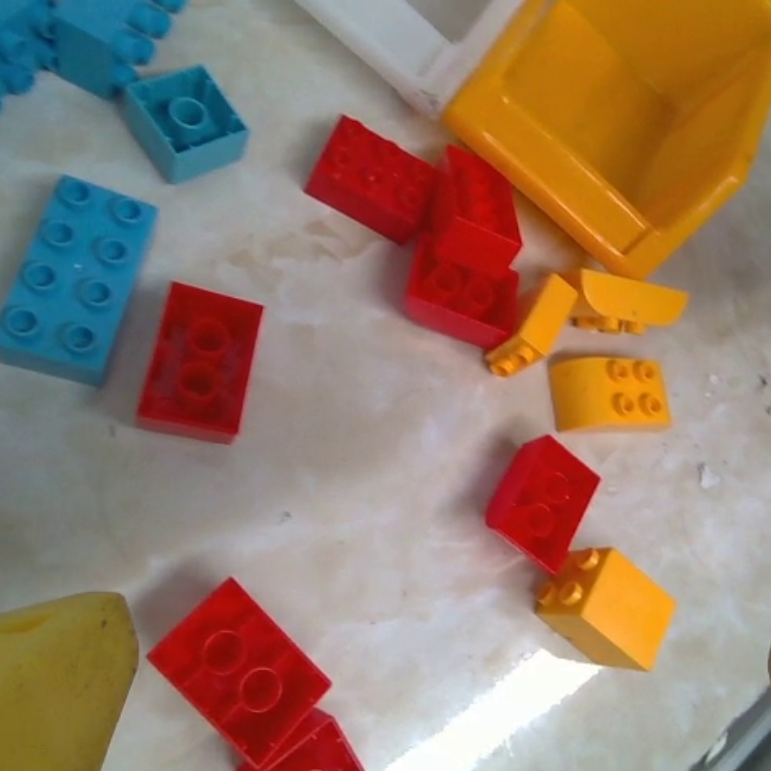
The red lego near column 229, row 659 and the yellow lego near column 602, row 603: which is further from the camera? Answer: Looks like the yellow lego.
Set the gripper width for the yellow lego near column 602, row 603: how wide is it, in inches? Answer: roughly 1.9 in
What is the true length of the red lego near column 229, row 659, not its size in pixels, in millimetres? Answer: I'd say 47 mm.
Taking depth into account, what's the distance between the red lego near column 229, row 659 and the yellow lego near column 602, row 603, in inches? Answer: Estimated: 5.3 in.
